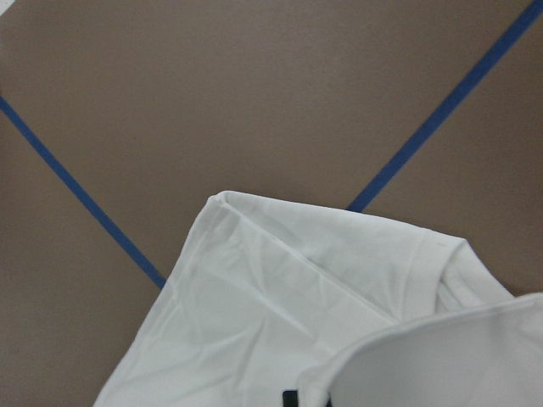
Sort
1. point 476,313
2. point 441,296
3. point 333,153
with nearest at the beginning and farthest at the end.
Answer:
1. point 476,313
2. point 441,296
3. point 333,153

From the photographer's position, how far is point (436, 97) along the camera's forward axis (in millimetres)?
282

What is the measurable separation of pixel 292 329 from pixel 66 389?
220mm

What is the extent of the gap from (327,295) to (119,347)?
0.188 meters

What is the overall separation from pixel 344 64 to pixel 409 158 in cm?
8.7

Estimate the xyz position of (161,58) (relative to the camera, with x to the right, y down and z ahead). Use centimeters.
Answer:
(-10.0, -12.9, 35.3)

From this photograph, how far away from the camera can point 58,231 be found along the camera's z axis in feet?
1.210

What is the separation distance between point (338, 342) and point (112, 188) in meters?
0.236

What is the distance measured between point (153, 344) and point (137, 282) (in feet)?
0.178

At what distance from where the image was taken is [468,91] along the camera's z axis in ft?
0.914

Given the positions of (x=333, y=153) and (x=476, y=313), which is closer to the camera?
(x=476, y=313)

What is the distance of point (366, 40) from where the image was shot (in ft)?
0.986

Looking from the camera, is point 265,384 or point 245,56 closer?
point 265,384

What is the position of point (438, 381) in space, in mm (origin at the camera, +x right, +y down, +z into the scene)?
(97, 105, 229)

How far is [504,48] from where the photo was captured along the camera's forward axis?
0.274 meters

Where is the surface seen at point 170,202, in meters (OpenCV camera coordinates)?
(-0.088, 0.000, 0.338)

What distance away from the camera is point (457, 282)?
267 millimetres

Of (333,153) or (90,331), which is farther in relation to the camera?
(90,331)

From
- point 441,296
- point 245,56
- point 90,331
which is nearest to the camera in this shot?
point 441,296

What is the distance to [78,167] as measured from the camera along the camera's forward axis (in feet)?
1.210

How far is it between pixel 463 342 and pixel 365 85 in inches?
7.38

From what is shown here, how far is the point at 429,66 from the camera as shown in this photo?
0.288 m

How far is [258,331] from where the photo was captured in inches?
12.04
